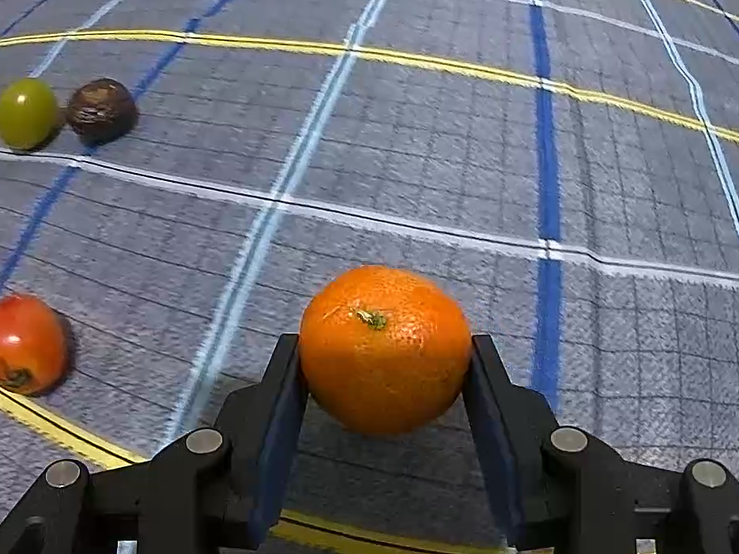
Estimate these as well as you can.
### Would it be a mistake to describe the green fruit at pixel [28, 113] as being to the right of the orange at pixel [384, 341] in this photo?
Yes.

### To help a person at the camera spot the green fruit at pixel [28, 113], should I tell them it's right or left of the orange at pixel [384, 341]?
Left.

